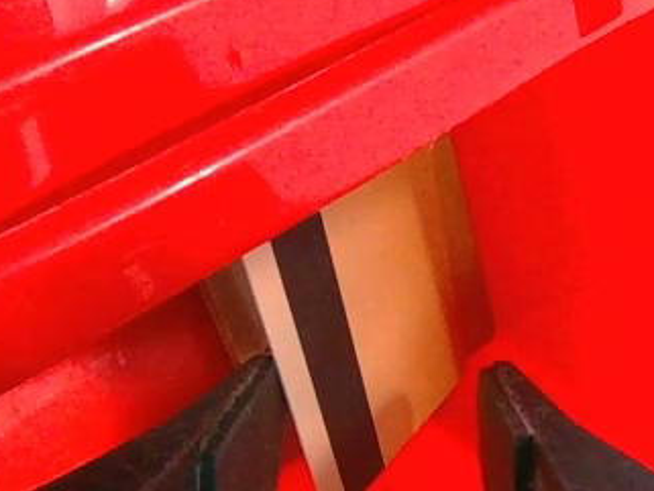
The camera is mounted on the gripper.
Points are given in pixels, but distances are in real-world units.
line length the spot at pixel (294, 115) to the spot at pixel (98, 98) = 0.016 meters
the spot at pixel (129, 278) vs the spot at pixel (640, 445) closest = the spot at pixel (129, 278)
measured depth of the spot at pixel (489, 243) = 0.177 meters
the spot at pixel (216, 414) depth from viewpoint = 0.113 meters
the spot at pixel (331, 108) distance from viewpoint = 0.071 meters
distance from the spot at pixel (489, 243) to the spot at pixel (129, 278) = 0.122 meters
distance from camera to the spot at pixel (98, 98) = 0.063 meters
